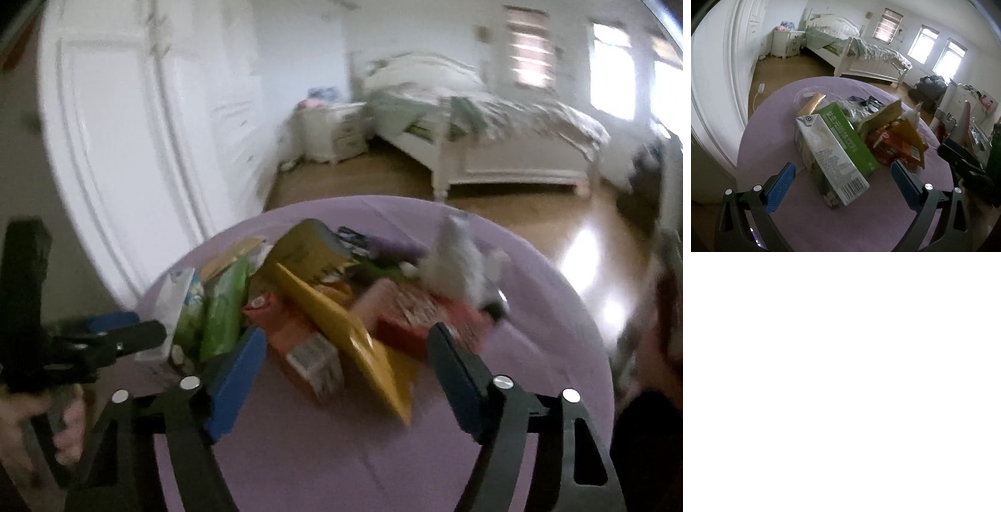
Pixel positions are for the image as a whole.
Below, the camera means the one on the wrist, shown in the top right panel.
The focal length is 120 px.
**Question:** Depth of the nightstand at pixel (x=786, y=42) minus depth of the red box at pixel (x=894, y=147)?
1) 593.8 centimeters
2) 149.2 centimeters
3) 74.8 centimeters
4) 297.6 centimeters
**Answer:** 2)

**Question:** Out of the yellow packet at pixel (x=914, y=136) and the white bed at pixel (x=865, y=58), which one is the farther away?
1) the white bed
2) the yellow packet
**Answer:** 1)

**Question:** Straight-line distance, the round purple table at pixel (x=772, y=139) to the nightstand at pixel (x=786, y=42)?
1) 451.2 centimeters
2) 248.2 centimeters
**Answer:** 2)

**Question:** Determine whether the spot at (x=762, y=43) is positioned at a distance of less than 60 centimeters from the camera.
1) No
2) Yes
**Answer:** 1)

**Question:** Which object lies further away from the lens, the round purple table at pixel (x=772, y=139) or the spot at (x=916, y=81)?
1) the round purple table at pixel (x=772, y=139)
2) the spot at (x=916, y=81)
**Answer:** 2)

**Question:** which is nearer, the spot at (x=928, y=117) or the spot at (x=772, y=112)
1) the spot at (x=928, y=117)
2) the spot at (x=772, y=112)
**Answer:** 2)

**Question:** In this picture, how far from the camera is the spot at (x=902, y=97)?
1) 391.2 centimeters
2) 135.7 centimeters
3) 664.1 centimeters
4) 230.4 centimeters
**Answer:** 4)

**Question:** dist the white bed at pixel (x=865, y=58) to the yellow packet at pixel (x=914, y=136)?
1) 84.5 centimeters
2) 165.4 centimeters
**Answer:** 2)

